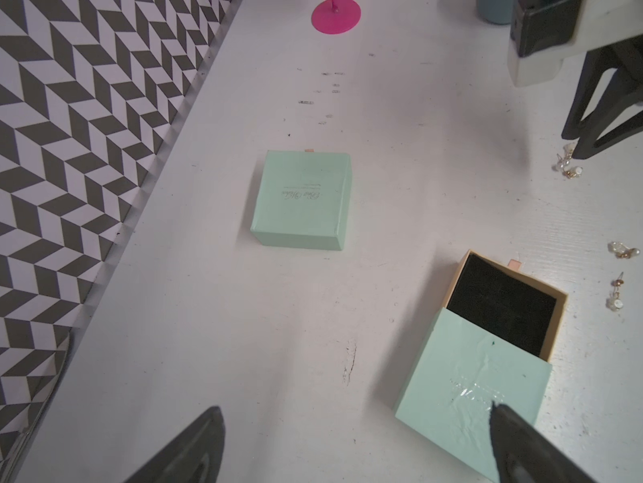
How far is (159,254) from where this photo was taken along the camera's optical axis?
32.6 cm

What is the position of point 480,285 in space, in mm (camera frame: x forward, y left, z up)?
(241, -148, -38)

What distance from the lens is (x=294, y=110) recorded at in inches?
14.41

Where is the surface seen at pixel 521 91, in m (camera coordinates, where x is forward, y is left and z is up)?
(0.318, -0.241, 0.169)

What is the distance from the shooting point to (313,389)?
0.801ft

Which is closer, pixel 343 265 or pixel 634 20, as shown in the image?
pixel 634 20

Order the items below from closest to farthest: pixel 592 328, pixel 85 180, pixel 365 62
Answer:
pixel 592 328
pixel 85 180
pixel 365 62

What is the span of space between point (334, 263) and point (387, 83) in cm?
23.8

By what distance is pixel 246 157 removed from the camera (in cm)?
35.3

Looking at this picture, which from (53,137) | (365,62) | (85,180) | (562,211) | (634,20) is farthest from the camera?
(365,62)

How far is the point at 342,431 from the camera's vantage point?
22.9cm

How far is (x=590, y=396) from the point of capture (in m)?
0.209

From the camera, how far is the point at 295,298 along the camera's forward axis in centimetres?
27.6

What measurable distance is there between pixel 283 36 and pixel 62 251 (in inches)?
15.44

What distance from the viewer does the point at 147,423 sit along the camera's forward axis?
10.24 inches

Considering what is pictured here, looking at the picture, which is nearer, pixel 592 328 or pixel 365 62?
pixel 592 328

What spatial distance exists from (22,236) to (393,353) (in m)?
0.371

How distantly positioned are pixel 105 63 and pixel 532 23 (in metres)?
0.406

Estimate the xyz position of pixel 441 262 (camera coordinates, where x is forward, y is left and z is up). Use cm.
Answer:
(26.4, -12.2, -2.0)

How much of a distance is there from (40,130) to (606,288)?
0.555m

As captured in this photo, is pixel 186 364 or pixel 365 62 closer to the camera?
pixel 186 364

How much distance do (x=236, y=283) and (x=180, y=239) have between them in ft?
0.305

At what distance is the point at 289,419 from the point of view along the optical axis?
239mm
